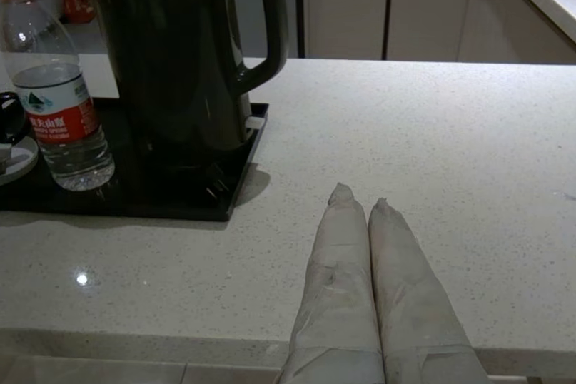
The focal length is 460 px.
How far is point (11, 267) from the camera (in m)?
0.383
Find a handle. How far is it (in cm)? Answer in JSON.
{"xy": [253, 78], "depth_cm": 47.8}
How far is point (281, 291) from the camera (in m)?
0.380
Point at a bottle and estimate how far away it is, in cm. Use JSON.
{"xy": [34, 40], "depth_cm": 39.9}
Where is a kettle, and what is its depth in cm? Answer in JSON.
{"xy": [186, 79], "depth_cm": 44.2}
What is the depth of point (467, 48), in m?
1.804
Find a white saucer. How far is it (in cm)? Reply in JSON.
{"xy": [25, 150], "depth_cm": 49.1}
